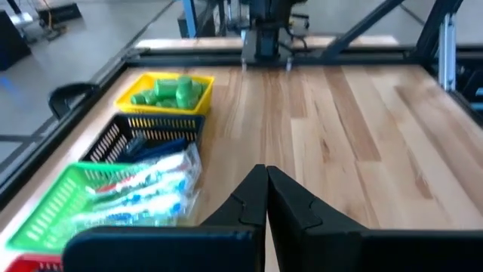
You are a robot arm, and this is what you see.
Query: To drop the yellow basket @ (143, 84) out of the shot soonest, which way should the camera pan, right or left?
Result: right
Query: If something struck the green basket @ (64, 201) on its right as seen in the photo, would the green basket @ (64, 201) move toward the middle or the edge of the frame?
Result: the edge
